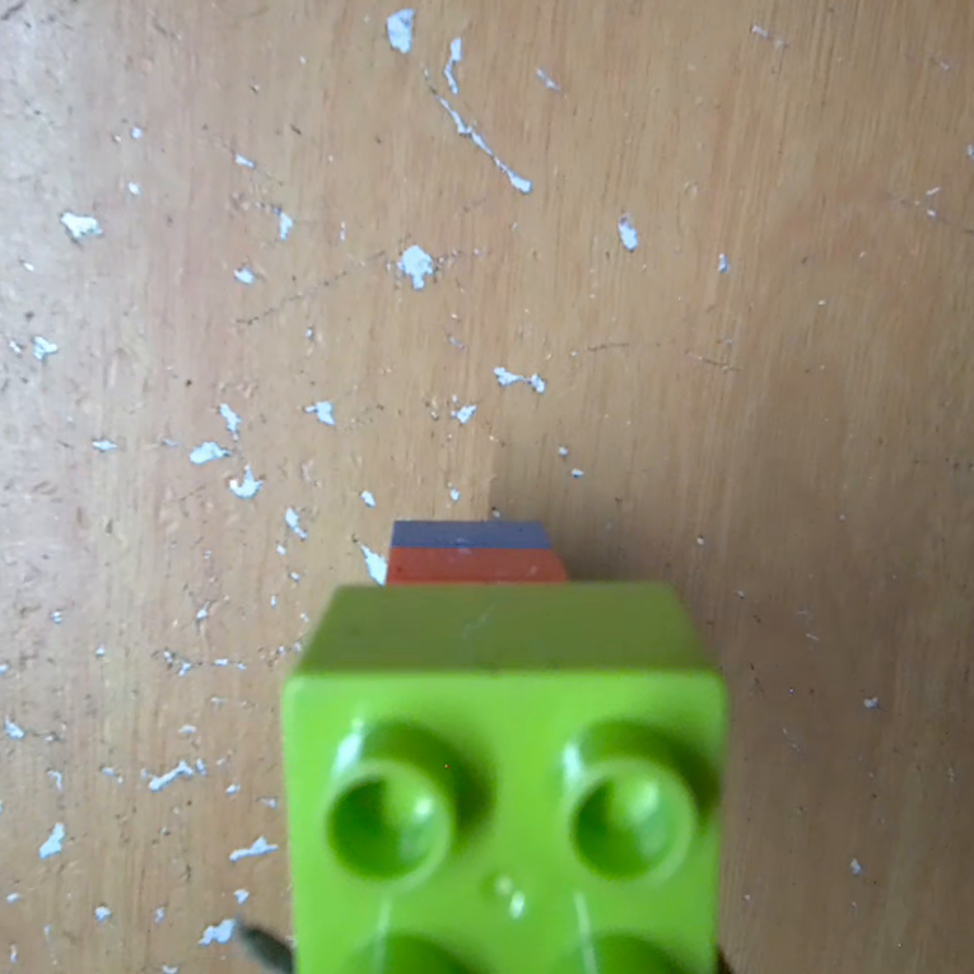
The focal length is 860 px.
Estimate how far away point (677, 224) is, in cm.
21.0
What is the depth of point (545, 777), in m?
0.061
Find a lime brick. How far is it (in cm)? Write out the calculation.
Position in the image: (501, 718)
Endpoints: (288, 846), (719, 849)
Apparent span = √((719 - 288)² + (849 - 846)²) = 431 px
Physical span ≈ 3.1 cm
Depth = focal length × physical span / apparent span = 860 × 3.1 / 431 = 6.2 cm
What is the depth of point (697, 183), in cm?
20.9
